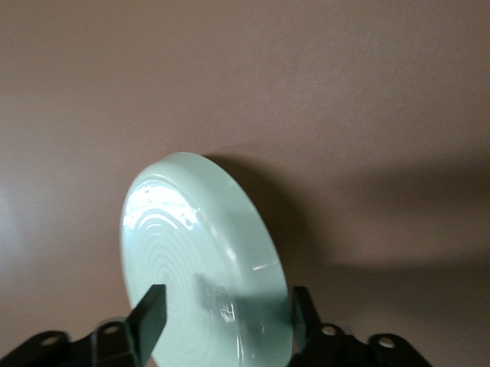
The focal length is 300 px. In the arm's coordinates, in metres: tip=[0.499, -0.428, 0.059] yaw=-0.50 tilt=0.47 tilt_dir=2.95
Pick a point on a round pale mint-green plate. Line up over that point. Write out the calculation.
Round pale mint-green plate: at (194, 235)
Spot straight below the gripper: (228, 298)
Gap right in the image ≈ -0.018 m
Gap up in the image ≈ 0.036 m
Image right, in the arm's axes = (cos(yaw), sin(yaw)) = (cos(-0.50), sin(-0.50)) = (0.878, -0.479)
Image up, in the arm's axes = (-sin(yaw), cos(yaw)) = (0.479, 0.878)
Move = gap right × image right + gap up × image up = -0.018 × (0.878, -0.479) + 0.036 × (0.479, 0.878) = (0.001, 0.040) m
Target = tip + move = (0.499, -0.428) + (0.001, 0.040) = (0.500, -0.388) m
Length of the move = √(0.001² + 0.040²) = 0.040 m
Lined up before moving (within 0.02 m)? 0.040 ≥ 0.02, so no
